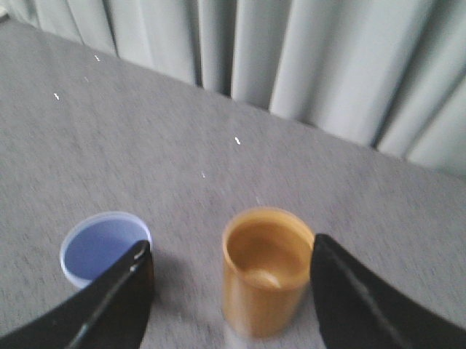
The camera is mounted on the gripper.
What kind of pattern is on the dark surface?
Rows of small light marks

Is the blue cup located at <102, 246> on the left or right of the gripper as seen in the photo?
left

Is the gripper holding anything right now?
No, it doesn't appear to be holding anything

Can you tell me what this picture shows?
Two dark gripper fingers are over a grey patterned surface with a blue cup and an orange-brown cup on it, and there is pale grey draped fabric behind.

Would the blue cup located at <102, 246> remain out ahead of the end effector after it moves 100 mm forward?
yes

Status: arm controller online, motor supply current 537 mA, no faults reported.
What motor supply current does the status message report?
537 mA

